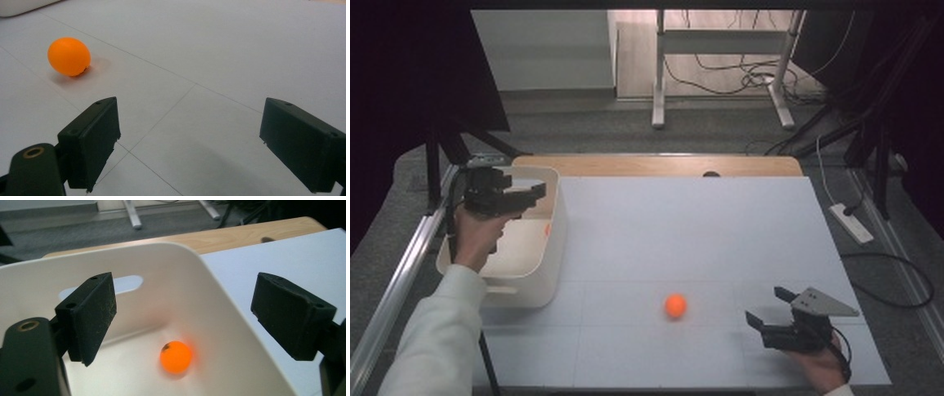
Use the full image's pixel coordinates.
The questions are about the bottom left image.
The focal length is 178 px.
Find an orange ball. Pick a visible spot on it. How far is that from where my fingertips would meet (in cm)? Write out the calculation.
Where the fingertips would meet: at (180, 290), depth ≈ 10.8 cm
Orange ball: at (175, 357), depth ≈ 22.5 cm
Forward = object depth - fingertip depth = 22.5 - 10.8 = 11.7 cm
Right of the fingertips ≈ -0.1 cm
Down from the fingertips ≈ 8.0 cm
Straight-line distance = √(forward² + right² + down²) = √(11.7² + (-0.1)² + 8.0²) = 14.2 cm
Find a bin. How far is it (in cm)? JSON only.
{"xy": [228, 323], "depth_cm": 14.3}
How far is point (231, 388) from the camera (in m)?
0.16
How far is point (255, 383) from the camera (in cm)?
13.0
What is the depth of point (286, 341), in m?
0.08
